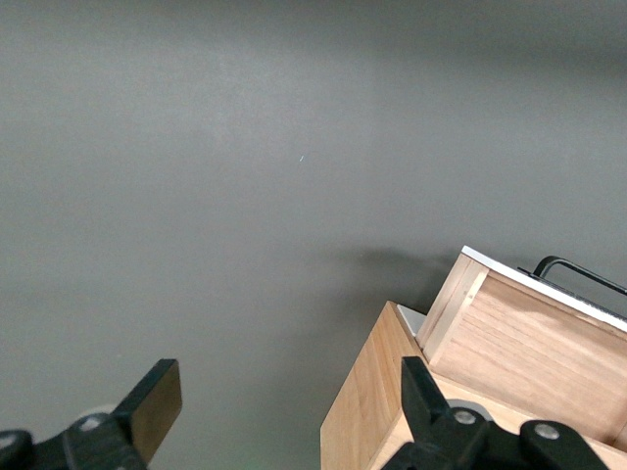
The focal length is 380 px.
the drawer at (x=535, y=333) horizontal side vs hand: right
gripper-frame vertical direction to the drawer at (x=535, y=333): down
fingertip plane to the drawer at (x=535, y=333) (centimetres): 30.2
